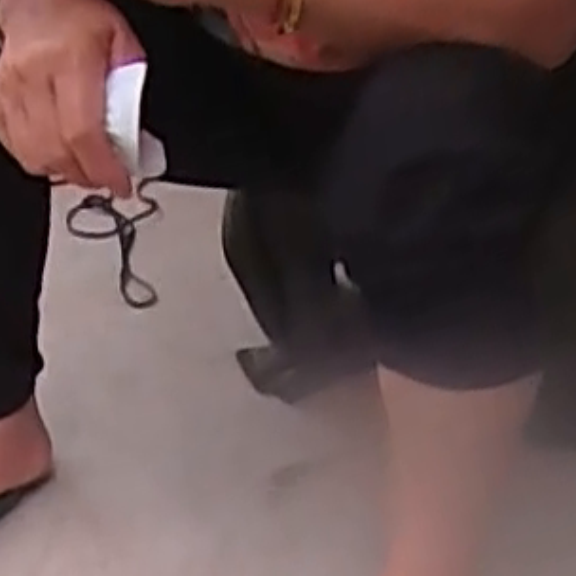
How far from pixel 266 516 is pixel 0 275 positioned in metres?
0.309

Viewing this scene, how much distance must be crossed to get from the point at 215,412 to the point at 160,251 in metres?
0.282

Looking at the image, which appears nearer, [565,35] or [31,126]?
[31,126]

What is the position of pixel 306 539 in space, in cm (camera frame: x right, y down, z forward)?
(1.5, 20.9, 100.5)

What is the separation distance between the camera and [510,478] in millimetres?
978

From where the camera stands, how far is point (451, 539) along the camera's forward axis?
2.665 feet

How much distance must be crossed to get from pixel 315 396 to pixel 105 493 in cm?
22.2

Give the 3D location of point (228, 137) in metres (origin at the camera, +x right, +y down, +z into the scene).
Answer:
(-0.048, -0.122, 0.984)

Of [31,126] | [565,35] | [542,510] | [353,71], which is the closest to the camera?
[31,126]

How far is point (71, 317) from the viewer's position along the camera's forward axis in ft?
4.308

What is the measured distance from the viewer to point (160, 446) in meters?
1.172

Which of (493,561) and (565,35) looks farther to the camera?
(493,561)

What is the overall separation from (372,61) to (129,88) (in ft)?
0.764

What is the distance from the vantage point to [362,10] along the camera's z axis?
758mm

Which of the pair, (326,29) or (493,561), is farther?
(493,561)

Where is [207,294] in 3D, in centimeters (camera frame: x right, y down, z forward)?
(-8.7, 0.7, 132.4)

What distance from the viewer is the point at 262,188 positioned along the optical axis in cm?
104.5

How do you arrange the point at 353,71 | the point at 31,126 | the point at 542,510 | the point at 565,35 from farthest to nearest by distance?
1. the point at 542,510
2. the point at 353,71
3. the point at 565,35
4. the point at 31,126

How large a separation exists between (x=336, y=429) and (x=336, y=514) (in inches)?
5.85

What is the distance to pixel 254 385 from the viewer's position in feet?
3.930

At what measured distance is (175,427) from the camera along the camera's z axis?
3.890 feet

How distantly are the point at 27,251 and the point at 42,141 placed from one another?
0.311 m

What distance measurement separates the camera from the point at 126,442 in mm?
1177
